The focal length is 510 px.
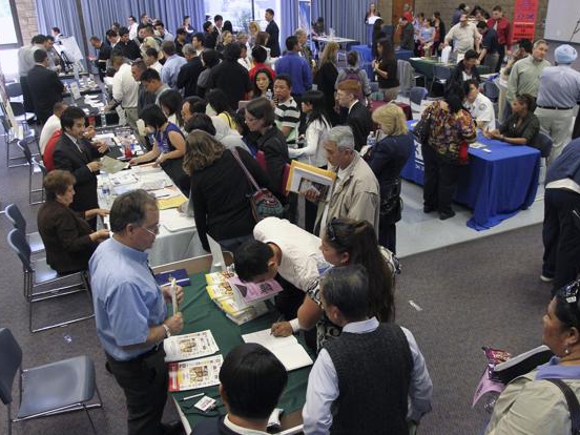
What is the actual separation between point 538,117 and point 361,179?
3.59m

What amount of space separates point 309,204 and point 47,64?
5795 mm

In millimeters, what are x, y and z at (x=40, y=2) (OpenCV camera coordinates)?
(-6150, -5296, 12606)

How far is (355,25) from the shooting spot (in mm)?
15876

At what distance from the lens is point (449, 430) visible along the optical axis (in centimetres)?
269

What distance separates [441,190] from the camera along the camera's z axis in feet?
16.5

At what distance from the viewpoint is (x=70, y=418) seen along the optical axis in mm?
2932

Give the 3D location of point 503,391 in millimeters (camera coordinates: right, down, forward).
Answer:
(699, 568, 1666)

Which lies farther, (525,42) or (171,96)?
(525,42)

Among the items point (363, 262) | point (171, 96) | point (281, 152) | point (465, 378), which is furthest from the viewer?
point (171, 96)

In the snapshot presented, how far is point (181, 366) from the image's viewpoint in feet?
7.31

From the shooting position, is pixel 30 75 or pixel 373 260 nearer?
pixel 373 260

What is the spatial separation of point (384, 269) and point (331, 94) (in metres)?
4.80

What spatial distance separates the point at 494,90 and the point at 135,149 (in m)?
5.11

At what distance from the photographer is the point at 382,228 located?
4.01 metres

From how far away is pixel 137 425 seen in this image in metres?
2.23

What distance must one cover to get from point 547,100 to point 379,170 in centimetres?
285

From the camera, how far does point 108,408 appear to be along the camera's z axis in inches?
117

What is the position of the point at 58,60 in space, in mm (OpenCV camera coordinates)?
(-4235, -2872, 9349)

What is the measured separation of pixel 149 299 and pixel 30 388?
1.08 metres

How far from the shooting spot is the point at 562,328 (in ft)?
5.12

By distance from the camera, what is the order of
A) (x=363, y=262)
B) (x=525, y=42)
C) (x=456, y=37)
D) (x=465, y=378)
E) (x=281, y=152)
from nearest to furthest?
1. (x=363, y=262)
2. (x=465, y=378)
3. (x=281, y=152)
4. (x=525, y=42)
5. (x=456, y=37)

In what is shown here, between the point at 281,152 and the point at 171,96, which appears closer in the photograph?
the point at 281,152
